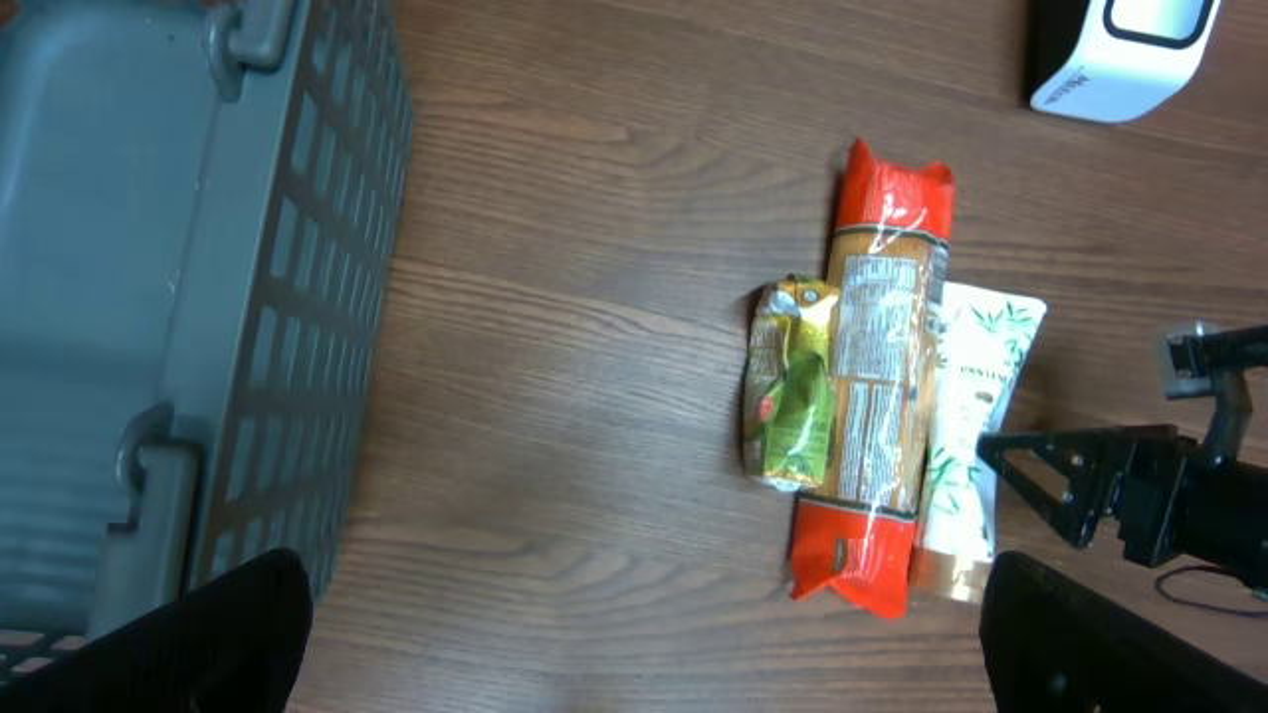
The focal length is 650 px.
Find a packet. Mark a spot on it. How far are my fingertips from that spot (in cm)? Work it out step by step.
Where the fingertips would meet: pixel (631, 586), depth ≈ 9.5 cm
Packet: pixel (789, 397), depth ≈ 38.9 cm
Forward = object depth − fingertip depth = 38.9 − 9.5 = 29.4 cm
Right of the fingertips ≈ 9.2 cm
Down from the fingertips ≈ -1.0 cm
Total distance = √(forward² + right² + down²) = √(29.4² + 9.2² + (-1.0)²) = 30.8 cm
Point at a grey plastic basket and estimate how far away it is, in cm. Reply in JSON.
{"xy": [212, 428], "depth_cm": 17.6}
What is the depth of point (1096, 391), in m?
0.466
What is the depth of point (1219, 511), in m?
0.319
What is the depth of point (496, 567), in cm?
41.5
